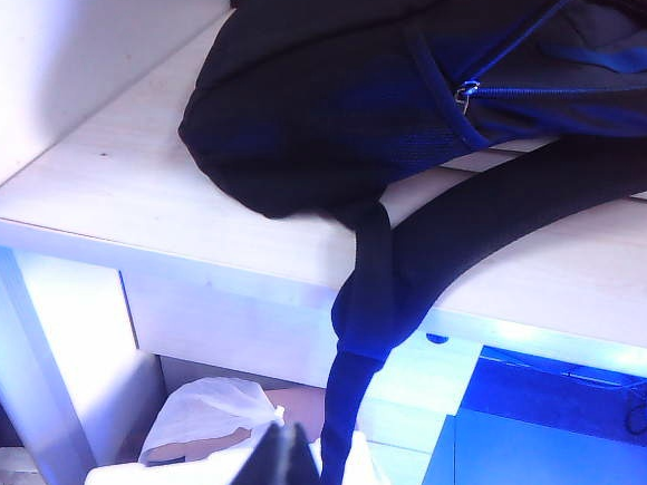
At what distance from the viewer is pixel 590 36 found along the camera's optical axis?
318 mm

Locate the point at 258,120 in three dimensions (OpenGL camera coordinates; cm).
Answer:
(-4.2, 7.8, -32.5)

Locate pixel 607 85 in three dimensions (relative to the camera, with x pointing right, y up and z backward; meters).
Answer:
(0.174, 0.097, -0.306)

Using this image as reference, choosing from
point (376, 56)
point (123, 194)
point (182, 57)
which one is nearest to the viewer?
point (376, 56)

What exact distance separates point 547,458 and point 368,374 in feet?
2.980

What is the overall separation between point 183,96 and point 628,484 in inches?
42.01

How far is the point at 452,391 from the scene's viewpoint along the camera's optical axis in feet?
1.867

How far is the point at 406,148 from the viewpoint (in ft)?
1.057

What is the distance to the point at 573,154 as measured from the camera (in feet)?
1.102

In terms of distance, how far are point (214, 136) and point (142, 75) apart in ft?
0.776

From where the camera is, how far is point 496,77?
0.302m

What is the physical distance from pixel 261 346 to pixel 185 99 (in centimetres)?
29.7

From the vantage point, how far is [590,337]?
0.302 metres

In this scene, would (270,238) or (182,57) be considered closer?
(270,238)

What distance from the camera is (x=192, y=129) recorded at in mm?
360

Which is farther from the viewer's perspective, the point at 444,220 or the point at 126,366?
the point at 126,366

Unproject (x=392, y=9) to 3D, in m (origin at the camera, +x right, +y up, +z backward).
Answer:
(0.042, 0.144, -0.310)

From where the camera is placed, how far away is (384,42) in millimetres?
303

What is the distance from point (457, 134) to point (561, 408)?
998 millimetres

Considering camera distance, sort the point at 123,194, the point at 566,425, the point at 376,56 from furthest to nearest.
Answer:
1. the point at 566,425
2. the point at 123,194
3. the point at 376,56

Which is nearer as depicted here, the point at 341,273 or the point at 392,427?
the point at 341,273

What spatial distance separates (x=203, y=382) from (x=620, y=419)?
0.927m

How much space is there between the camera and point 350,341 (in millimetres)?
292
